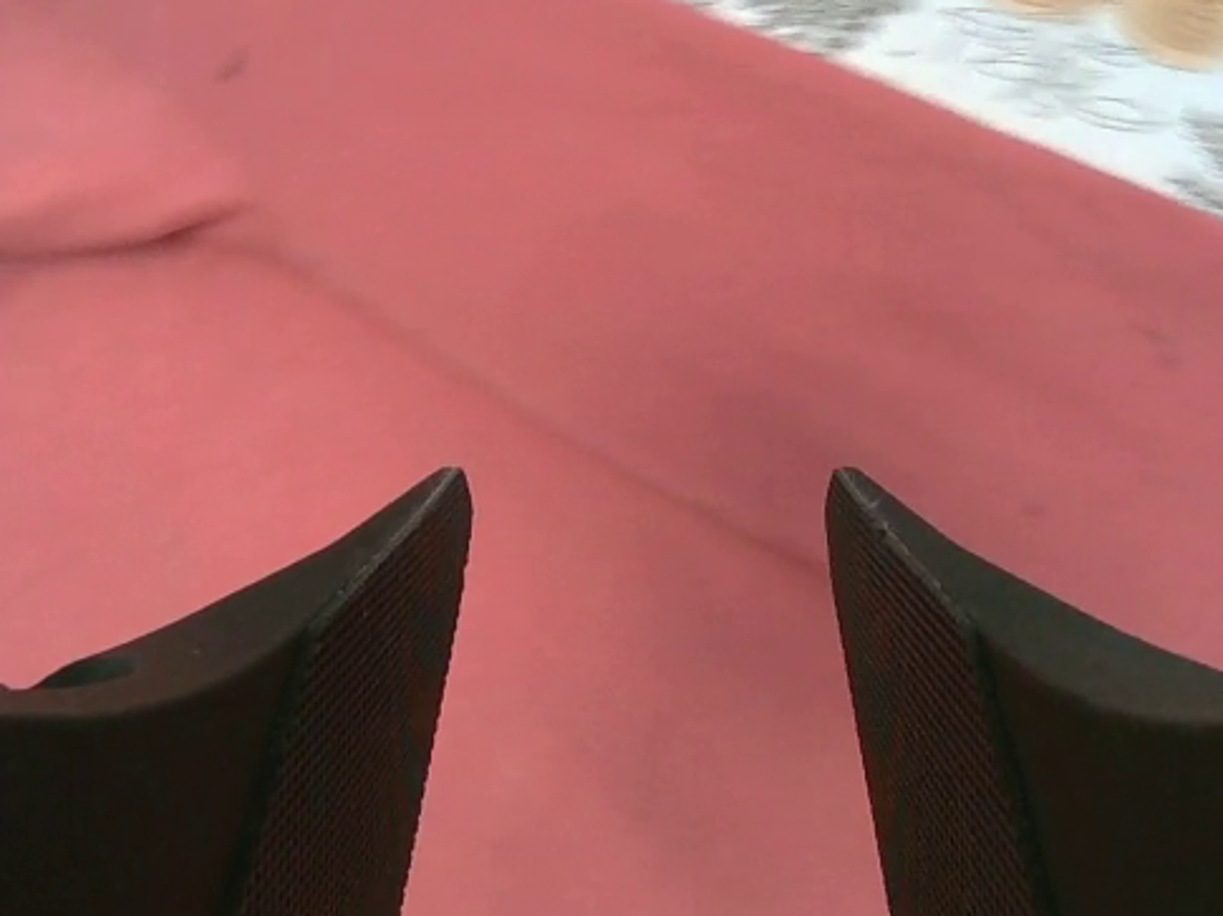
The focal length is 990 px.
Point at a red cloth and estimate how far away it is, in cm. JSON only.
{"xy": [281, 193], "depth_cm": 32.2}
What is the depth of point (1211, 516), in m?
0.245
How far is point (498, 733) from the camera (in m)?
0.284
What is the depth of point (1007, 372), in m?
0.261
